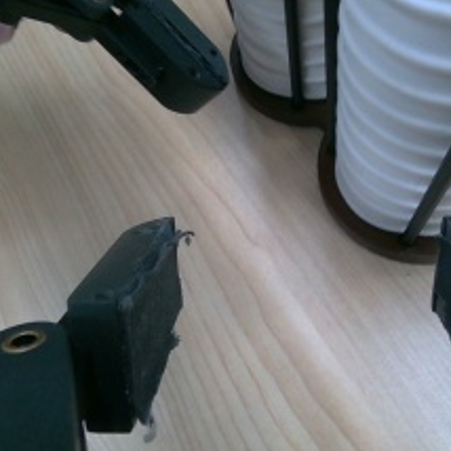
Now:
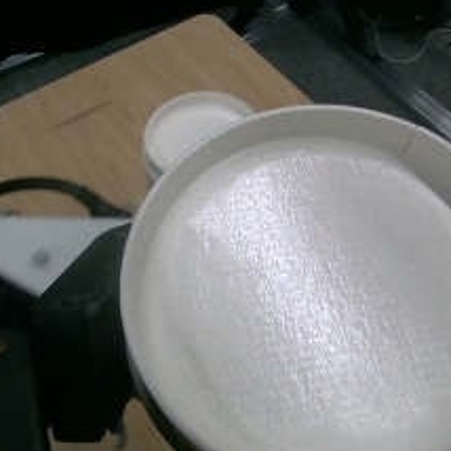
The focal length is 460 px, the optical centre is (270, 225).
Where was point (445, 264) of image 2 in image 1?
out of view
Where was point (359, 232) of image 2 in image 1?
out of view
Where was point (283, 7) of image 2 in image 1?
out of view
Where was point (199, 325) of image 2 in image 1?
out of view
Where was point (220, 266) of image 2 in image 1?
out of view
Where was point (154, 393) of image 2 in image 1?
moved
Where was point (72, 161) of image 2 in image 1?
out of view
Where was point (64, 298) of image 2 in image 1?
on the gripper
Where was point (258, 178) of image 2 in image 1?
out of view
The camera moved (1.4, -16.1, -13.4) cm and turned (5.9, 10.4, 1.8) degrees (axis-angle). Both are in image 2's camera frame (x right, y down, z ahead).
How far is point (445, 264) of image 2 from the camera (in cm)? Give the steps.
In image 1: out of view, so can't triangulate
Depth by eye ≈ 8.1 cm
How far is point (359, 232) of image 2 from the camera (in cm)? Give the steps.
In image 1: out of view, so can't triangulate
Depth by eye ≈ 8.4 cm
